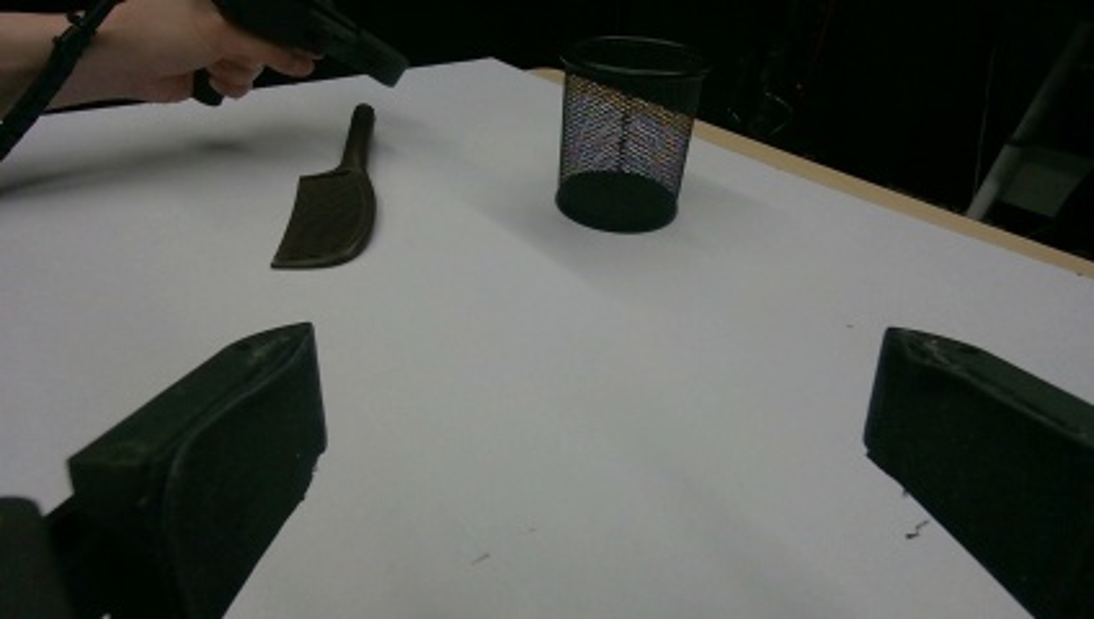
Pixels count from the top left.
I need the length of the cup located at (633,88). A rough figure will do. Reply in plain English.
My estimate is 12 cm.
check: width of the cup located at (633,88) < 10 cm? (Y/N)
Y
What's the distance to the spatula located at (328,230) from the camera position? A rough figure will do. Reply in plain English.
Close to 33 cm.
